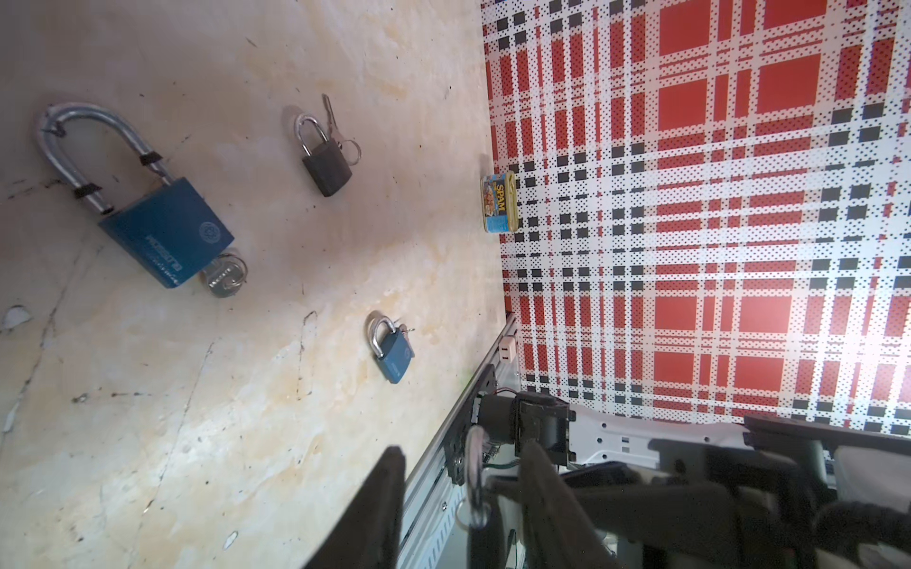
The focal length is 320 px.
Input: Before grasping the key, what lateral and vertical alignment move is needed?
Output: Move the gripper 12.5 cm to the left and 1.3 cm up.
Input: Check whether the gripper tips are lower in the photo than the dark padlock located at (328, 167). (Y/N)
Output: Y.
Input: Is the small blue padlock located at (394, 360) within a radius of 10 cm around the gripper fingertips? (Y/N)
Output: N.
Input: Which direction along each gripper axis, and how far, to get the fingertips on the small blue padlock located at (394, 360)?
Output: Measured from the fingertips in the gripper's own frame, the small blue padlock located at (394, 360) lies 6.1 cm to the left, 11.1 cm down and 17.9 cm forward.
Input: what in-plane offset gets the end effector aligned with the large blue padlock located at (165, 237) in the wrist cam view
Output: 13.0 cm to the left and 4.0 cm up, roughly.
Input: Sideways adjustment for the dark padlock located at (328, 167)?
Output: Estimate: 9.4 cm to the left.
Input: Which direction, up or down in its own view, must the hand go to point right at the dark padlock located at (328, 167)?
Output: Should be up.
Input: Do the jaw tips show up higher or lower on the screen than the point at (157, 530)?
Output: The jaw tips are higher in the shot.
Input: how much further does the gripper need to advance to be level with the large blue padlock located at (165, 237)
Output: The large blue padlock located at (165, 237) is 7.6 cm ahead.
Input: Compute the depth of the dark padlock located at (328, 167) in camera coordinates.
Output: Depth: 23.3 cm.
